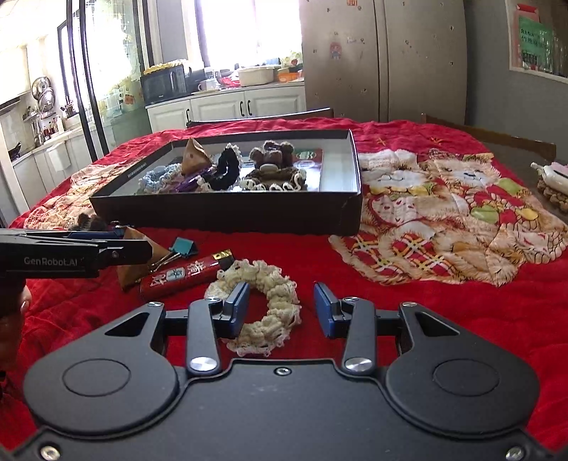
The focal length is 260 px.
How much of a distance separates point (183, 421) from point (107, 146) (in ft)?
7.37

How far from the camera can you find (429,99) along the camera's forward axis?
113.6 cm

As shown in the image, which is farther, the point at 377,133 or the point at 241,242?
the point at 377,133

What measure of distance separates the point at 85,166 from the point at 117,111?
855 mm

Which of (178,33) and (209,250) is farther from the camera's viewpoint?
(178,33)

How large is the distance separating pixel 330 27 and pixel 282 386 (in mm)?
1458

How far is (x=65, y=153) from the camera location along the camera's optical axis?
81.03 inches

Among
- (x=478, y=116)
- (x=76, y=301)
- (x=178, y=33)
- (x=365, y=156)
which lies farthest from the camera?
(x=178, y=33)

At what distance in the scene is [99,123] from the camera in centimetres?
151.3

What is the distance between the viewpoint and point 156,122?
76.10 inches

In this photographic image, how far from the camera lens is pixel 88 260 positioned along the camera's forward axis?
13.1 cm

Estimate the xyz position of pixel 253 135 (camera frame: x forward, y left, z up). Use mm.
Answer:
(413, 47, 142)

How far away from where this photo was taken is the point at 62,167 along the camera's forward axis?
208.7cm

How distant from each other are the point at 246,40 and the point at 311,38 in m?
1.07

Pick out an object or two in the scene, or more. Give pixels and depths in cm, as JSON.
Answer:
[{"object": "cream crocheted scrunchie", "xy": [272, 301], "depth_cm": 14.3}, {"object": "teal binder clip", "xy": [185, 246], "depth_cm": 22.6}, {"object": "red lighter", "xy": [185, 277], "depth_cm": 19.0}]

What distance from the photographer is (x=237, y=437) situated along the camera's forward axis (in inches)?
1.36

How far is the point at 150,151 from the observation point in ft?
1.80

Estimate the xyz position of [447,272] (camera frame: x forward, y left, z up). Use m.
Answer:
(0.173, -0.127, -0.038)
